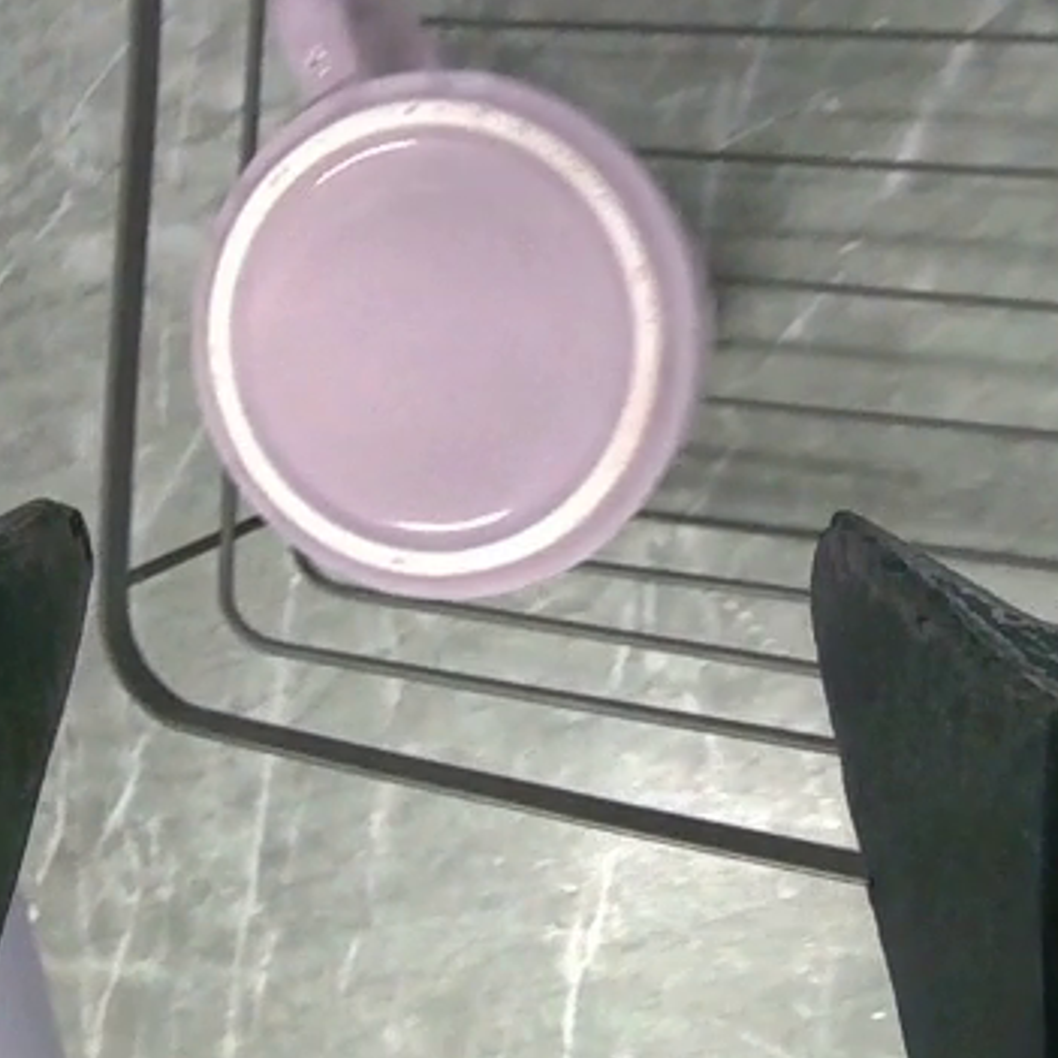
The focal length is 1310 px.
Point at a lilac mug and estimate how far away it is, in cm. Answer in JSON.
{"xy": [450, 284], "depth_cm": 24.9}
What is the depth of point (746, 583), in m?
0.348
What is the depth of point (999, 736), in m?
0.092
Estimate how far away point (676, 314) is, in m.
0.237
